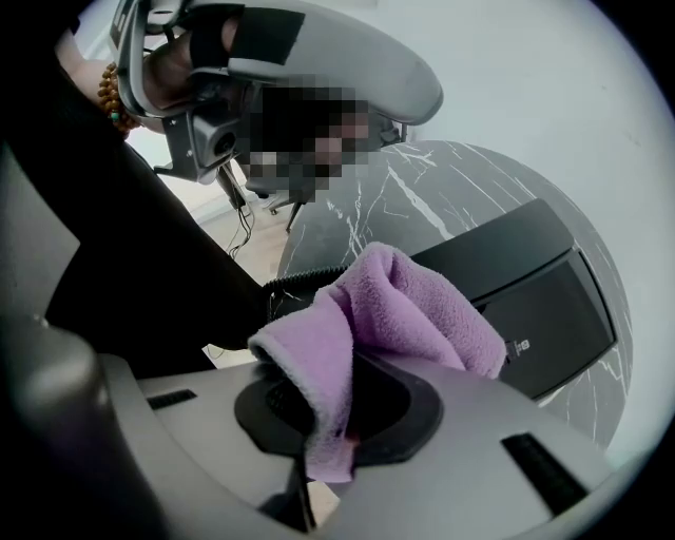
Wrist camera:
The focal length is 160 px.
Need the farther of the spot at [257, 251] and the purple cloth @ [397, 307] from the camera.
Options: the spot at [257, 251] | the purple cloth @ [397, 307]
the spot at [257, 251]

Which is closest to the camera between the spot at [296, 295] and the spot at [227, 209]?
Options: the spot at [227, 209] | the spot at [296, 295]
the spot at [296, 295]

The spot at [437, 280] — depth?
Options: 37.2 cm | 24.1 cm | 15.6 cm | 10.1 cm
10.1 cm

What's the camera's distance to the spot at [372, 300]?
Options: 21.2 cm | 10.0 cm | 45.1 cm
10.0 cm

Determine whether the spot at [465, 143] is positioned at a distance of less than 80 cm from the camera.
Options: Yes | No
Yes

Not the pixel distance, the real one: how far is the purple cloth @ [397, 307] from the spot at [385, 327]?
1.5 cm.

Tell me how far into the scene the spot at [385, 327] sits, measured from the camera.
Options: 9.5 cm | 20.1 cm
9.5 cm

